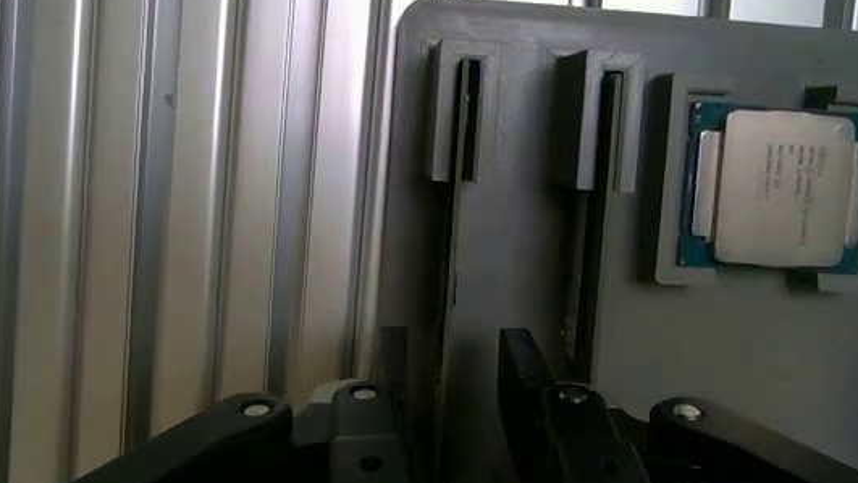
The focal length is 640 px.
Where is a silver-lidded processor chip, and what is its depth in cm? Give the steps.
Position in the image: (786, 165)
Opposite edges: (777, 267), (792, 111)
Size in pixels = √((792 - 777)² + (267 - 111)²) = 157 px
Real size ≈ 4.3 cm
Distance = focal length · real size / size in pixels = 640 · 4.3 / 157 = 17.5 cm
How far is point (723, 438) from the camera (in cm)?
9.3
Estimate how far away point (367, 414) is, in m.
0.101
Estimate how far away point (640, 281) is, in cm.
18.3
